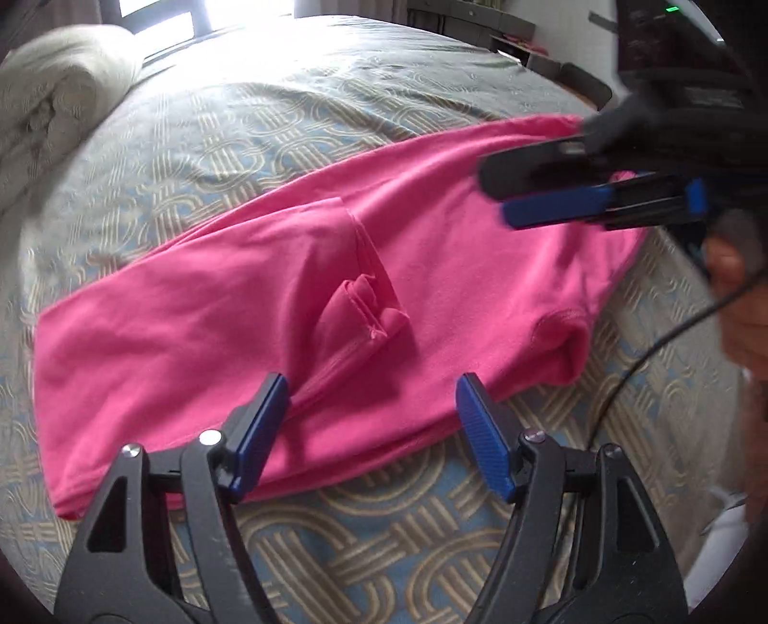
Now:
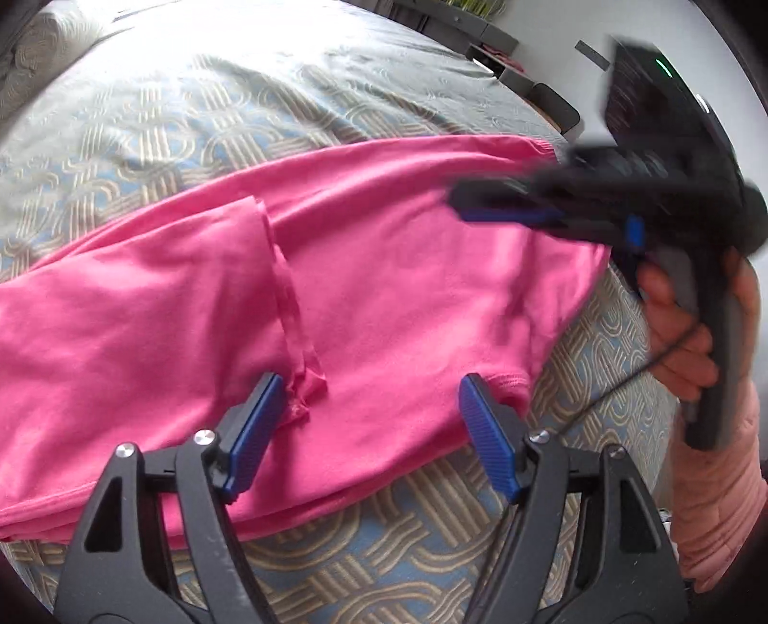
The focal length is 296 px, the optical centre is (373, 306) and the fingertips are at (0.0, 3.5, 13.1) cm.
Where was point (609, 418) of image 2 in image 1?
[674, 368]
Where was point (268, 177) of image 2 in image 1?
[338, 174]
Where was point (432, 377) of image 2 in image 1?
[501, 321]
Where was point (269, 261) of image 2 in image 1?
[353, 239]
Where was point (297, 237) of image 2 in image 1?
[372, 220]
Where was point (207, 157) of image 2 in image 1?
[278, 167]
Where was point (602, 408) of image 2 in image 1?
[666, 358]
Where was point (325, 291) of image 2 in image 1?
[402, 257]
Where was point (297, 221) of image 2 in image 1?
[370, 207]
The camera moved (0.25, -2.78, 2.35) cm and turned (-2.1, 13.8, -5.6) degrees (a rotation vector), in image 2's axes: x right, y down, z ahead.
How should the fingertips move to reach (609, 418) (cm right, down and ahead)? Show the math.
In image 1: (674, 368)
Lens distortion: too large to triangulate
Depth ≈ 18.8 cm
Right of the camera ≈ 21.4 cm
Down from the camera ≈ 10.1 cm
Offset = (right, down, depth) - fingertips = (21.4, 10.1, 18.8) - (0.0, 3.5, 13.1) = (21.4, 6.6, 5.7) cm
Is that point where the fingertips would close? no
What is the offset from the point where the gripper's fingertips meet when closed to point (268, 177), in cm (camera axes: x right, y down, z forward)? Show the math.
In image 1: (338, 174)
Lens distortion: too large to triangulate
Depth ≈ 16.8 cm
Right of the camera ≈ -6.7 cm
Down from the camera ≈ -8.3 cm
Offset = (right, down, depth) - fingertips = (-6.7, -8.3, 16.8) - (0.0, 3.5, 13.1) = (-6.7, -11.8, 3.7) cm
Is that point where the fingertips would close? no
